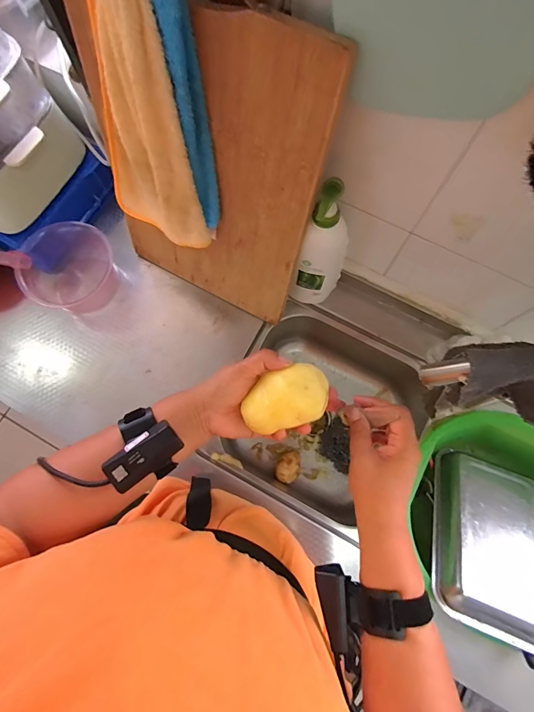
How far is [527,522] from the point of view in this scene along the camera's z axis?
621 mm

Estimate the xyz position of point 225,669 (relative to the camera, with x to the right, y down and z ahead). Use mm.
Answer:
(-26, 192, 217)

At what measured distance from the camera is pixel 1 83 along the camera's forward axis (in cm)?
48.5

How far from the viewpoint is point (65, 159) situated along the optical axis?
25.41 inches

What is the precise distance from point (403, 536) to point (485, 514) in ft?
1.27

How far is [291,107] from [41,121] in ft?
1.52

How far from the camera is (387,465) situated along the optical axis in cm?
35.2

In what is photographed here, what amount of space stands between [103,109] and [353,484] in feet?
1.79

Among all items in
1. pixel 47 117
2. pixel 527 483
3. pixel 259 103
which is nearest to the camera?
pixel 259 103

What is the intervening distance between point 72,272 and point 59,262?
0.108 feet

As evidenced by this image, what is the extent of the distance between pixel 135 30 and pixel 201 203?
188 mm

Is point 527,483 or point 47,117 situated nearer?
point 47,117

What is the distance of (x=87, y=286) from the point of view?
0.73 meters

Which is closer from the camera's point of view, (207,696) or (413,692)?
(207,696)

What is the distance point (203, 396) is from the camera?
37.4cm

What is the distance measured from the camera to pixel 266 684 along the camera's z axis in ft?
0.73

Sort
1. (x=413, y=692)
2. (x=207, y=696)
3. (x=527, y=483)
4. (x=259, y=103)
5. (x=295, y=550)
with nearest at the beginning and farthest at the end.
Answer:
(x=207, y=696), (x=413, y=692), (x=259, y=103), (x=295, y=550), (x=527, y=483)

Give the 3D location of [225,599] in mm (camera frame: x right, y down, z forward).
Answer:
(-31, 182, 265)

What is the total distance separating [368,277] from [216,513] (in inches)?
19.00

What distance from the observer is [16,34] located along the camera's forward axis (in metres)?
0.58

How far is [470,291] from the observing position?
1.914 ft

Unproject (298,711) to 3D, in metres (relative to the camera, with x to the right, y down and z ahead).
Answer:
(0.019, 0.218, 0.218)

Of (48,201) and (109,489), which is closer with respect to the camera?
(109,489)
